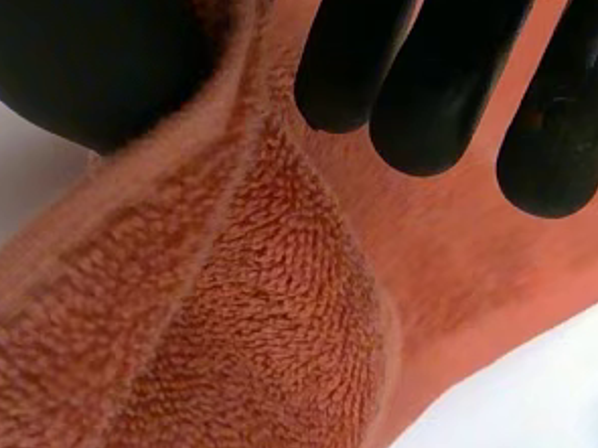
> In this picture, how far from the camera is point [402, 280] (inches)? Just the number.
10.8
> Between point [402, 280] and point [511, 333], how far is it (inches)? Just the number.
2.1
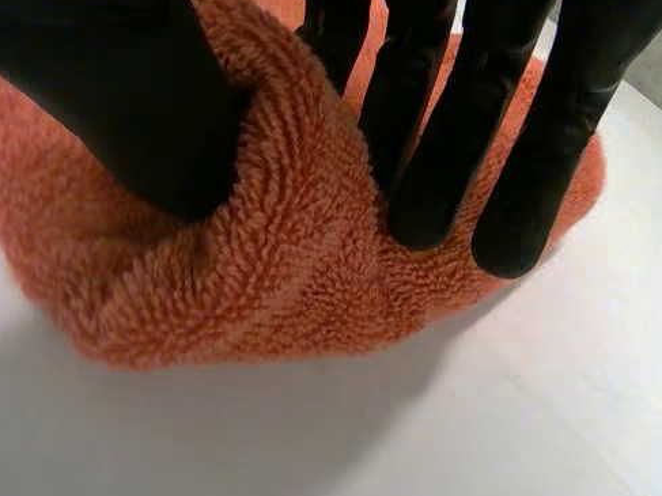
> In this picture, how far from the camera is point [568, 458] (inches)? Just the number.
5.7
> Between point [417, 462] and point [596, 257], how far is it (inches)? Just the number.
6.0
